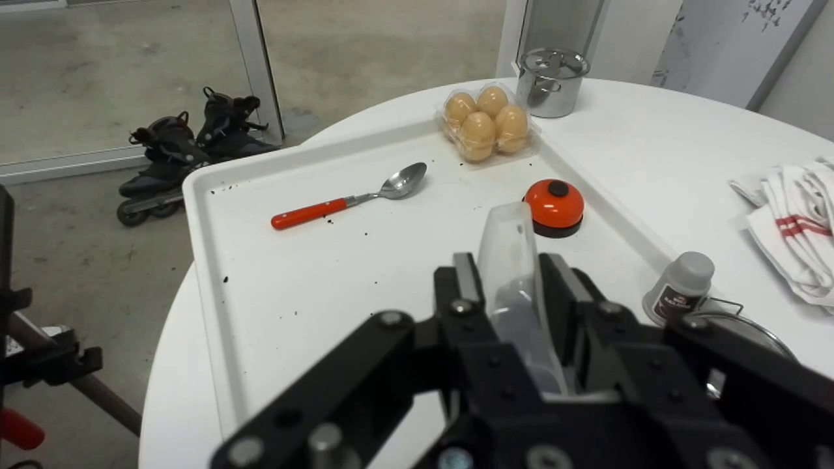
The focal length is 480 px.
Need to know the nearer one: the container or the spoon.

the container

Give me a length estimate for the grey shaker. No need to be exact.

roughly 7 cm

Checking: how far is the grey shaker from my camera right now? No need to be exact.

roughly 41 cm

